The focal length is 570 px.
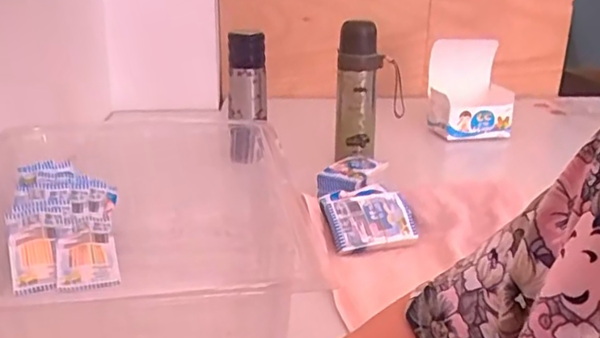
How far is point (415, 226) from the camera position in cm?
72.9

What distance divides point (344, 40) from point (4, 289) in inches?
23.28

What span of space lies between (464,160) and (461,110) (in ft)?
0.370

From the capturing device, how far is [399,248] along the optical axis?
70.5 centimetres

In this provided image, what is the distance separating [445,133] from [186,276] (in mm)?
675

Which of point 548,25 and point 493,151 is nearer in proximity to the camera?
point 493,151

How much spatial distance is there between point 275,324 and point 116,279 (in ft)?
0.735

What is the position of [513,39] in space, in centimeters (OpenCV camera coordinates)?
(55.3, -33.6, 148.6)

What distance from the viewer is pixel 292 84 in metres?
1.564

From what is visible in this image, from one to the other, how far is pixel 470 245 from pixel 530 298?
1.579 feet

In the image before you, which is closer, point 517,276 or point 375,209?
point 517,276

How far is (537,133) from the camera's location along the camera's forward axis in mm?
1374

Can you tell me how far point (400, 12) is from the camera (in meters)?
1.618

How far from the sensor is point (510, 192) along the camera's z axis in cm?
79.5

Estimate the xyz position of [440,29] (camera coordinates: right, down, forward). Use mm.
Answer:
(352, -350, 1440)

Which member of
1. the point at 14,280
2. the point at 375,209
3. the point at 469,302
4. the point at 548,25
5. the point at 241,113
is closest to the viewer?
the point at 469,302

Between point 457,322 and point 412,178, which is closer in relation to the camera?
point 457,322

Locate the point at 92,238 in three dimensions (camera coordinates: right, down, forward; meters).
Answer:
(-0.246, 0.082, 0.682)

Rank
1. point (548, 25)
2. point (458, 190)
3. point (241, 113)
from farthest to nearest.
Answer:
point (548, 25) > point (241, 113) > point (458, 190)

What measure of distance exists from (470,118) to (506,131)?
0.089 m

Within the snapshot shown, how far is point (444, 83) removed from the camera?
47.68 inches

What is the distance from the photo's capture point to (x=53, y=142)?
786 millimetres

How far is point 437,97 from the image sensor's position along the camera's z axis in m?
1.212
